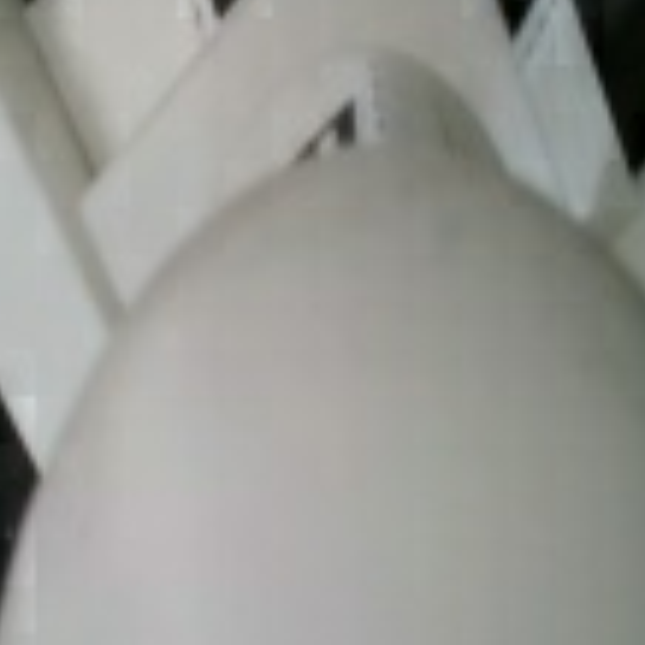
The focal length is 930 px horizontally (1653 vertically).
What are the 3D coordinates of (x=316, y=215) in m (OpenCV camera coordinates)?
(0.000, -0.004, 0.062)

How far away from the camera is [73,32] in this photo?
176 mm

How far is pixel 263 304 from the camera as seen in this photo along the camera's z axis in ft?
0.199

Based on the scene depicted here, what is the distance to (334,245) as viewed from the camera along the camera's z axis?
6.1 cm

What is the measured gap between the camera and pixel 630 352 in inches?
2.31

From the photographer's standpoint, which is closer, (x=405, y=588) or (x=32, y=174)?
(x=405, y=588)

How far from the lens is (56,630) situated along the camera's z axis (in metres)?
0.062

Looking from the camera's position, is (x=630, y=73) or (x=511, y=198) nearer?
(x=511, y=198)

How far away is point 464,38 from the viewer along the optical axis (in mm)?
124

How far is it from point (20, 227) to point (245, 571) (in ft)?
0.386

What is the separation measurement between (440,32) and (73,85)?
0.083 m

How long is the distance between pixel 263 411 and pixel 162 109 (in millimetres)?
72

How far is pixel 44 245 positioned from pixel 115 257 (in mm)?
40

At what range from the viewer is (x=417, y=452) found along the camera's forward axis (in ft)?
0.183

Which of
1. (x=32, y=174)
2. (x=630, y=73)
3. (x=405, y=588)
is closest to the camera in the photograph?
(x=405, y=588)

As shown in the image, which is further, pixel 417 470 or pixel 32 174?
pixel 32 174

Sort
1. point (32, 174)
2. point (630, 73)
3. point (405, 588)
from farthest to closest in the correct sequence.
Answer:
point (630, 73) → point (32, 174) → point (405, 588)

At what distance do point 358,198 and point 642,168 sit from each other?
0.150m

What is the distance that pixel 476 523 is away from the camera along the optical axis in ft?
0.180

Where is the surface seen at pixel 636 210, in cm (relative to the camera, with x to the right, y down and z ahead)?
(6.3, -1.3, 19.0)

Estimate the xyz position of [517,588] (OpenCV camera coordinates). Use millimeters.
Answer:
(11, 9, 54)

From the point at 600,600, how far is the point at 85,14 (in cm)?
14.1

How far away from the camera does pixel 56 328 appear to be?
16.6cm
